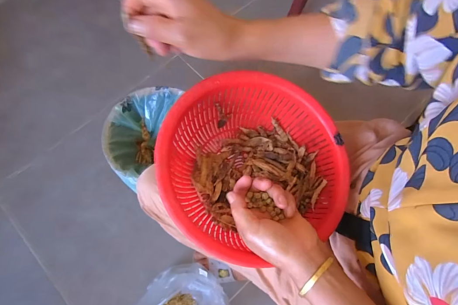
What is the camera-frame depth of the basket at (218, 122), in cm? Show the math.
Edges: (251, 71), (251, 268)
Physical size across the view ≈ 27.5 cm
Size in pixels = 268 − 71 = 197 px
Focal length ≈ 260 px
Depth = focal length × physical size ÷ size in pixels = 260 × 27.5 ÷ 197 = 36.3 cm
